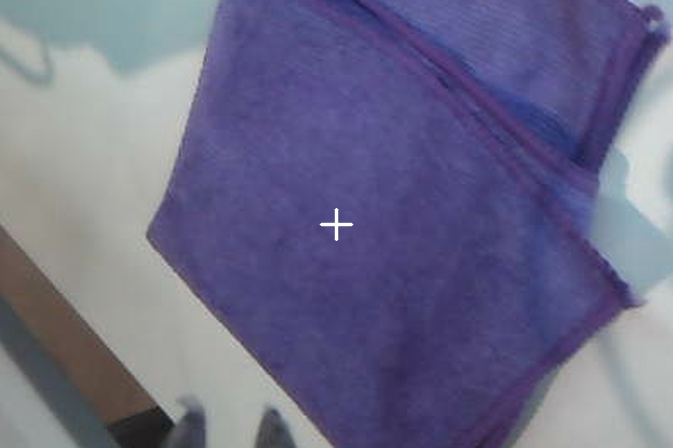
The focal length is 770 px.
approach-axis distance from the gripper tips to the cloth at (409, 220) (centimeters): 12.5
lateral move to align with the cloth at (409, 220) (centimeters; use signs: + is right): 3.8
